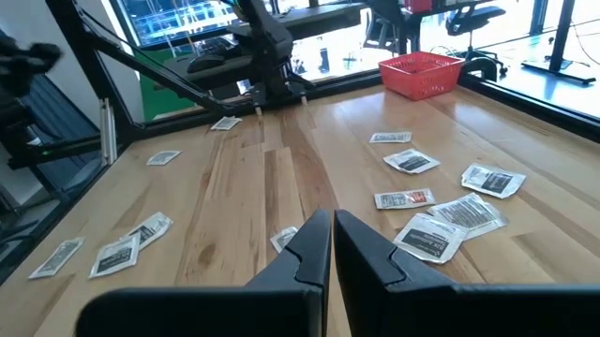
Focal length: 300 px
> Along the approach direction, how far must the gripper still advance to reach the dark label at pixel [417, 239]?
Looks like 14.9 centimeters.
> Tell me the sideways distance I'd have to cover to line up with the dark label at pixel [417, 239].
Something like 9.4 centimeters right.
> Would the jaws have to travel up or down in the wrist-cam image to be aimed directly at the dark label at pixel [417, 239]?
Needs to go down.
